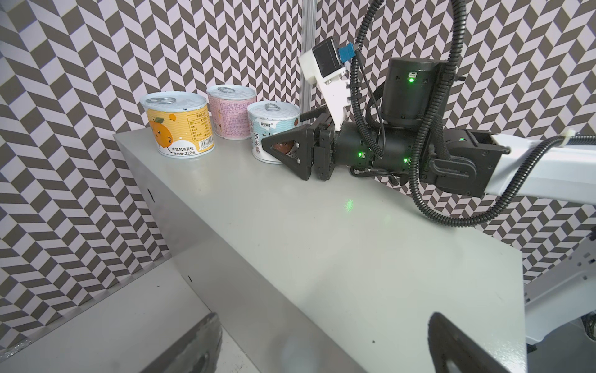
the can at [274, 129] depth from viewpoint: 288 millimetres.
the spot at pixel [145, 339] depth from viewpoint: 446 millimetres.
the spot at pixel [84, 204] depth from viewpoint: 413 millimetres.
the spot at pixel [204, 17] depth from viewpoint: 448 millimetres.
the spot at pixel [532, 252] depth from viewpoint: 610 millimetres.
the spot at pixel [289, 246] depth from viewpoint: 198 millimetres.
